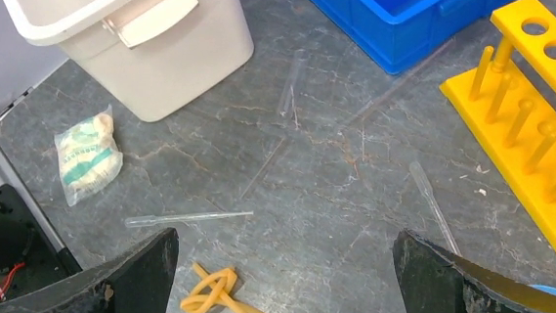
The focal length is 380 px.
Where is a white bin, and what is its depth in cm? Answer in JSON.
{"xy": [155, 26], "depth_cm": 36.6}
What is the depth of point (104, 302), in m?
0.091
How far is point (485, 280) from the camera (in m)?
0.093
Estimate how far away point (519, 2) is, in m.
0.347
